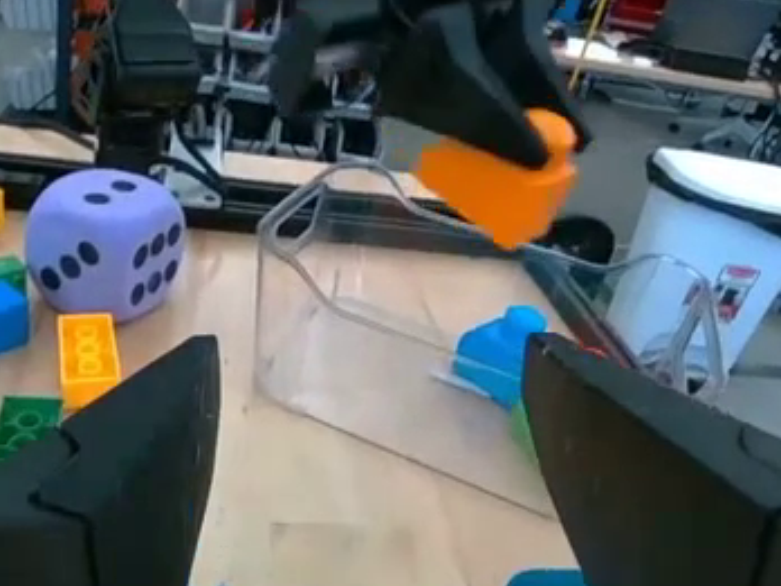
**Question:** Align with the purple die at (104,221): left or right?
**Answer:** left

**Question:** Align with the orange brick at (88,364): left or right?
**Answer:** left

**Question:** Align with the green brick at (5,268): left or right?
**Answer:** left

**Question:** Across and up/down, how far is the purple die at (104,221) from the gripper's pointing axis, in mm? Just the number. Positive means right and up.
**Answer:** -133, -93

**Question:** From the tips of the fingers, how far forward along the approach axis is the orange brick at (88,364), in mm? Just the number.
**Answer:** 265

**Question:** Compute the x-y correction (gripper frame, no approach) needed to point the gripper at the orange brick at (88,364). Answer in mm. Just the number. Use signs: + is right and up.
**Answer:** -133, -158

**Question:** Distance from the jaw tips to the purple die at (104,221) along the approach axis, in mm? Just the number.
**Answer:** 329

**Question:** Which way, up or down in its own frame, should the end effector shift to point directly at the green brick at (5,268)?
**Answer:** down

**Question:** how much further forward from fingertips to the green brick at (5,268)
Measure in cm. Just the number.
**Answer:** 33.1

